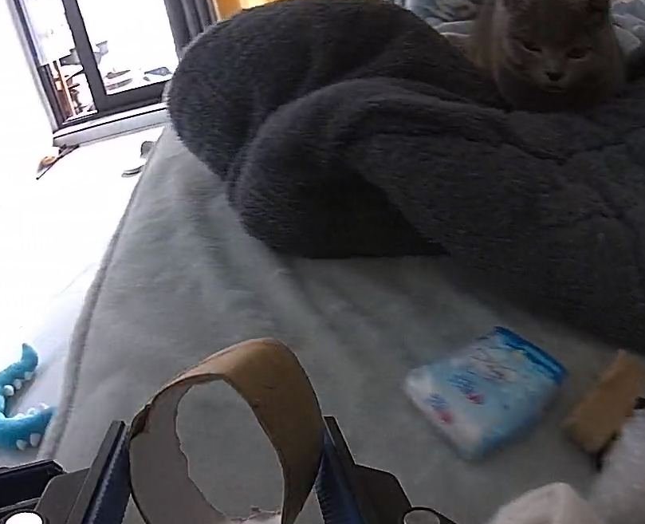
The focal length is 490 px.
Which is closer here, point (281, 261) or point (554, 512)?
point (554, 512)

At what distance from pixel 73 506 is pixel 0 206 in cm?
186.2

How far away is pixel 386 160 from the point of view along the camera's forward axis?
28.3 cm

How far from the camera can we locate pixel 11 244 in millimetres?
1357

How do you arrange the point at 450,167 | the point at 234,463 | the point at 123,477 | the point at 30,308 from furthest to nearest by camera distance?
1. the point at 30,308
2. the point at 450,167
3. the point at 234,463
4. the point at 123,477

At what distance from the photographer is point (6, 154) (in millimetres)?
1621

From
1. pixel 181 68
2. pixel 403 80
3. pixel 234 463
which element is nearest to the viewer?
pixel 234 463

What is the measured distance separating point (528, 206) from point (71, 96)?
2.384m

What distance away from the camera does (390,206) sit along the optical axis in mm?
327

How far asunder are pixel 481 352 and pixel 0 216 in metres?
1.808

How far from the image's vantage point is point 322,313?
298 millimetres

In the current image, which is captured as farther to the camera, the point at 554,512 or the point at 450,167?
the point at 450,167

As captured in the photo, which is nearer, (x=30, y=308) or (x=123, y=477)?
(x=123, y=477)

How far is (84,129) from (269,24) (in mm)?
2016

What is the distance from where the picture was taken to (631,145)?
0.985ft

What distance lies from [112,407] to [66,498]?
7.19 inches

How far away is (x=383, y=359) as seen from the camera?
0.875 ft

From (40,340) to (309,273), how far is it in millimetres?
894

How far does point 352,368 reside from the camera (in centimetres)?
26.1

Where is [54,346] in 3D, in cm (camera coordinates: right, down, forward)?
(-57.7, 18.0, 94.1)

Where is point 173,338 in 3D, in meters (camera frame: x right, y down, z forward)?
(-0.089, 0.046, 0.284)

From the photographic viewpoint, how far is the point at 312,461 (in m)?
0.102

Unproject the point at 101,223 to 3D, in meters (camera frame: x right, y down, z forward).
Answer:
(-0.660, -0.124, 1.373)
